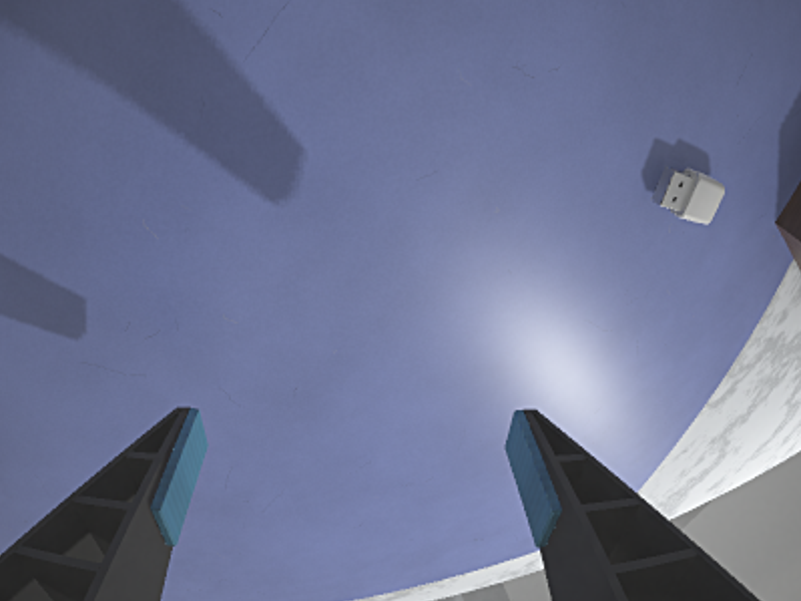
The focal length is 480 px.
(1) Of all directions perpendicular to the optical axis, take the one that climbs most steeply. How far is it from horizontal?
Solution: About 41°.
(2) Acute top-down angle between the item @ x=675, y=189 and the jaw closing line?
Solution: About 11°.
